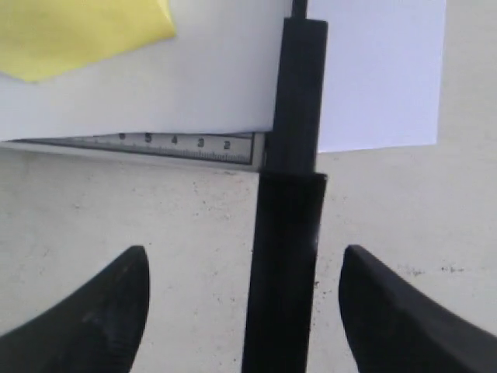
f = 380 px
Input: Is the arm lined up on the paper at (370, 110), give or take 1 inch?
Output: Nope
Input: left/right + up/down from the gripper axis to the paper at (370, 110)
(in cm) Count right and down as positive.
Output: 5.7, -3.6
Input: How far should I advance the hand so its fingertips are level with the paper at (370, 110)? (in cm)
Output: 7.2
